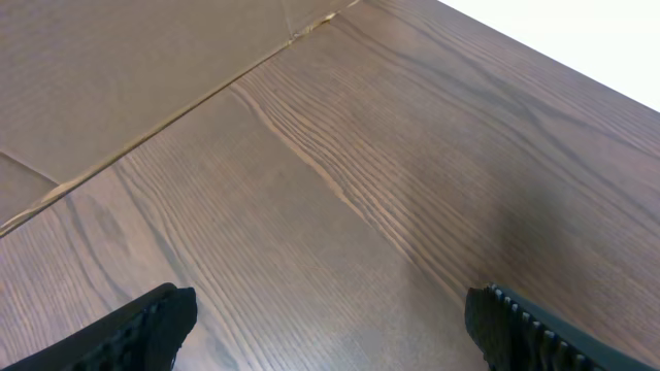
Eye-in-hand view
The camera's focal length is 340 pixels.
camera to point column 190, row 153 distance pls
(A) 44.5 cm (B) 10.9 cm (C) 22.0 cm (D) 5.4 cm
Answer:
(A) 44.5 cm
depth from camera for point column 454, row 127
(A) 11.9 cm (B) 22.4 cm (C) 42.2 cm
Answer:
(C) 42.2 cm
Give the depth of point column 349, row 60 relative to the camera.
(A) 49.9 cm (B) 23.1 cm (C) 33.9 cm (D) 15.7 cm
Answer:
(A) 49.9 cm
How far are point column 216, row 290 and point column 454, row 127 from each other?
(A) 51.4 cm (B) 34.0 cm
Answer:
(B) 34.0 cm
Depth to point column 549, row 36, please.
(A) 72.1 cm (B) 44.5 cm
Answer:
(B) 44.5 cm
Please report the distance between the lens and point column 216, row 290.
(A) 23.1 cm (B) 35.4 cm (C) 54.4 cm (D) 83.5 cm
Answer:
(B) 35.4 cm
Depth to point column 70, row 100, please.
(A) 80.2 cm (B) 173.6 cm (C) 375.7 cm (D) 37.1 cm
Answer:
(D) 37.1 cm
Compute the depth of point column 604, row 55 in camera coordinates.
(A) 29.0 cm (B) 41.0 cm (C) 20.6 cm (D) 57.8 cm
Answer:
(B) 41.0 cm
